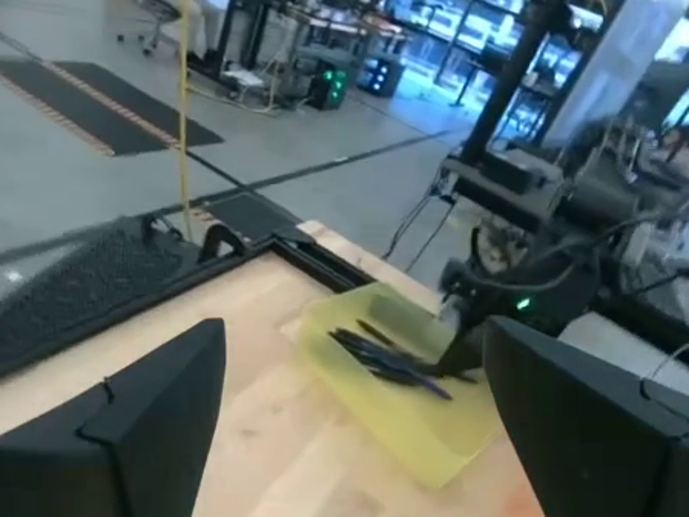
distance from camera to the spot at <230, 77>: 446.1 centimeters
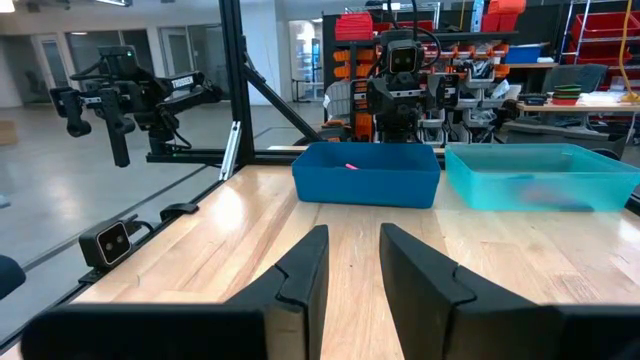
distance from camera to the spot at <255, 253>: 43.3 centimeters
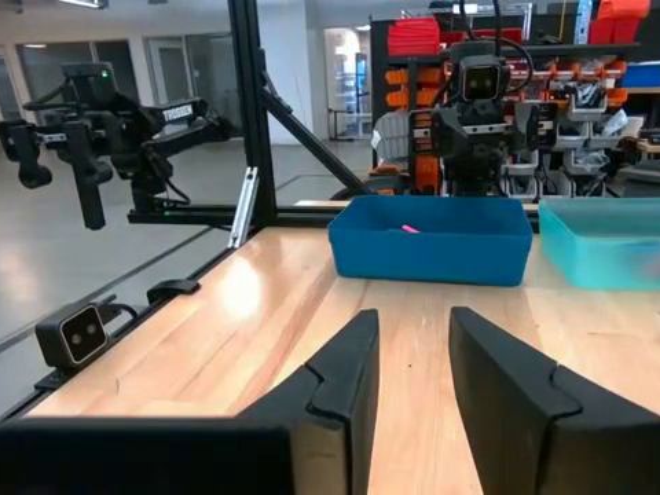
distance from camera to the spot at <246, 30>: 70.6 centimeters
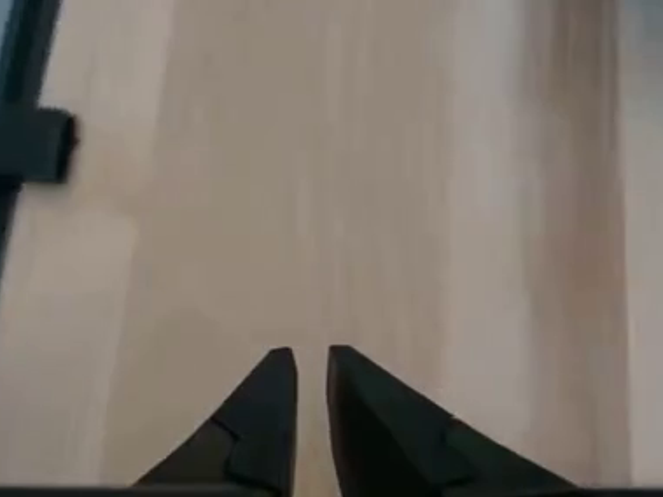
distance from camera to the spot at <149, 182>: 18.0 centimeters
